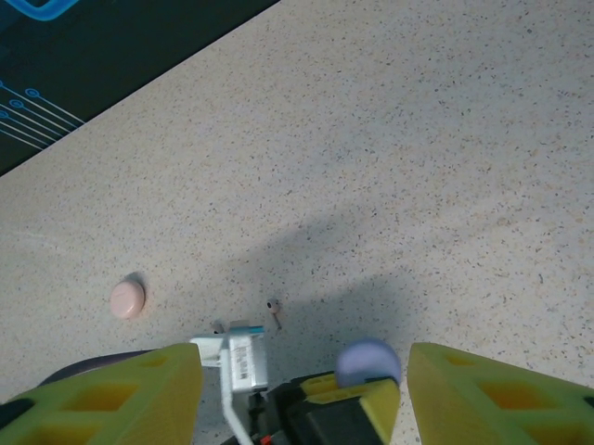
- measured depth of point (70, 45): 49.7 cm
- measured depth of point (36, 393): 6.6 cm
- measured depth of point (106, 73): 54.8 cm
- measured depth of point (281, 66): 47.0 cm
